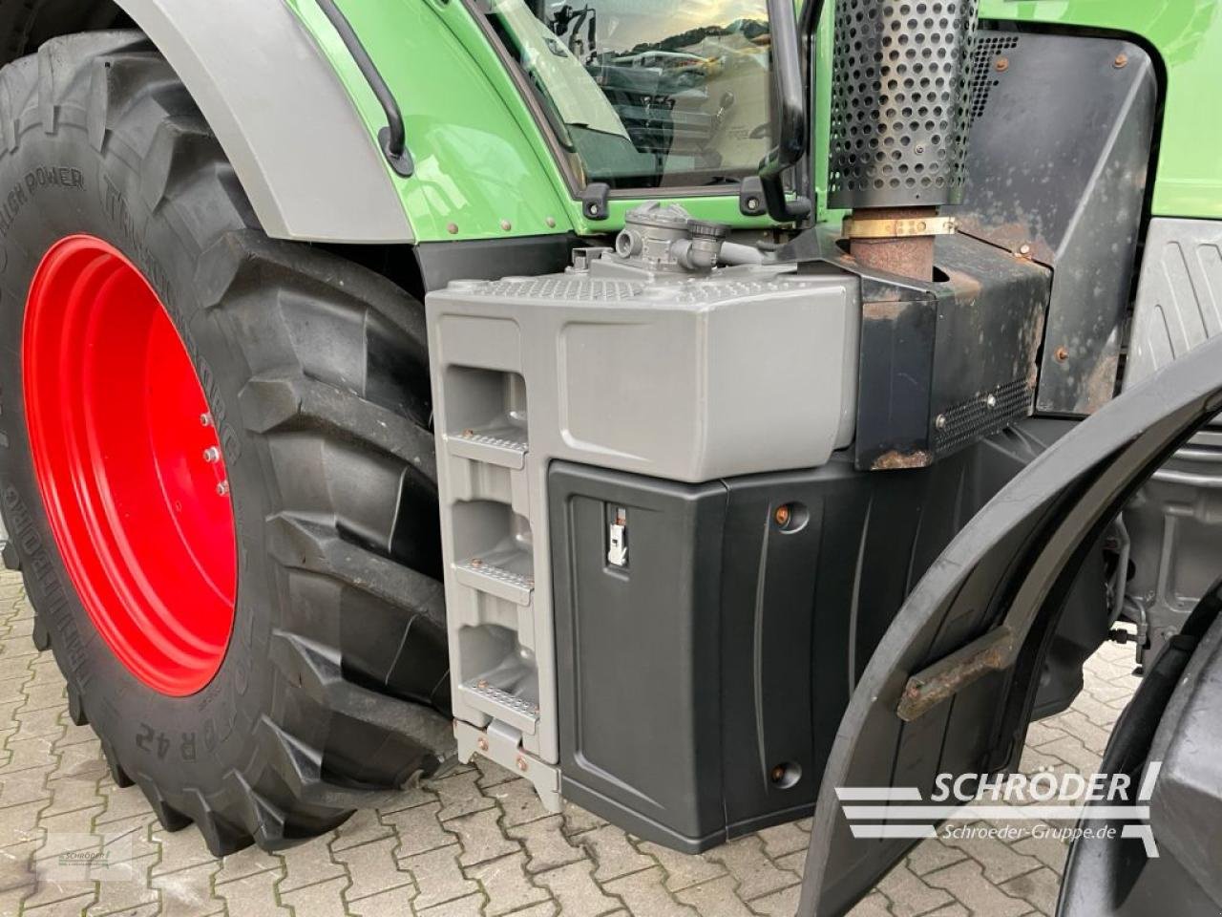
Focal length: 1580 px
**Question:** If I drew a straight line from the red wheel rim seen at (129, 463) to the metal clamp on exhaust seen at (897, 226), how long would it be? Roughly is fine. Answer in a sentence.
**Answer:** I'd say 8 feet.

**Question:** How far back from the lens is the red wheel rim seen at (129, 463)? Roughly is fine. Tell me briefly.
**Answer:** Looks like 13 feet.

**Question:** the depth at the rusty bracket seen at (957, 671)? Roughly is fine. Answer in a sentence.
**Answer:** It's about 8 feet away.

